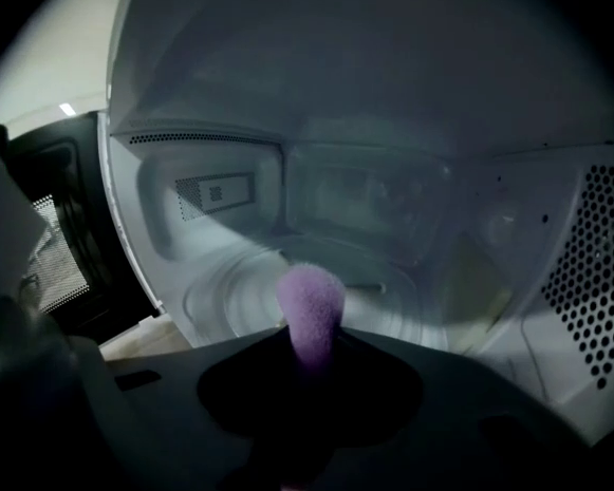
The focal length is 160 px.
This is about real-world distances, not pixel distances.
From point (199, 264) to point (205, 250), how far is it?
0.080ft

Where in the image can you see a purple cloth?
(311,305)

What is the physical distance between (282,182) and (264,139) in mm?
93

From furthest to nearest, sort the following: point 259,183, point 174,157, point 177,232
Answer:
point 259,183 → point 177,232 → point 174,157

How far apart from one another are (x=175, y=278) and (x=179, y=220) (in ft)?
0.25

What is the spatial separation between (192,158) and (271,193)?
0.538 feet

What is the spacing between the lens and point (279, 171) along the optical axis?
300 mm

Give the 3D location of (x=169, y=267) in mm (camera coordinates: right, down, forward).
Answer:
(-172, 27, 163)

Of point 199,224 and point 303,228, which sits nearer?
point 199,224

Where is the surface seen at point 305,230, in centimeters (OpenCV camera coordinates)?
(-0.2, -3.2, 33.6)

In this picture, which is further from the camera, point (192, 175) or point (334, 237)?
point (334, 237)

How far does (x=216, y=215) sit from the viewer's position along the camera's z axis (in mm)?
230

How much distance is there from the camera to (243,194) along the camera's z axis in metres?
0.27

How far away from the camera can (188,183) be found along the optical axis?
0.570 ft

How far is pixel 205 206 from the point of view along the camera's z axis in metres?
0.21

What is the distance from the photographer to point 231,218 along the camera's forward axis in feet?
0.85

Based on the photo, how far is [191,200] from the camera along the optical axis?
18.7cm

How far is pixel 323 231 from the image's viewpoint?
315 millimetres
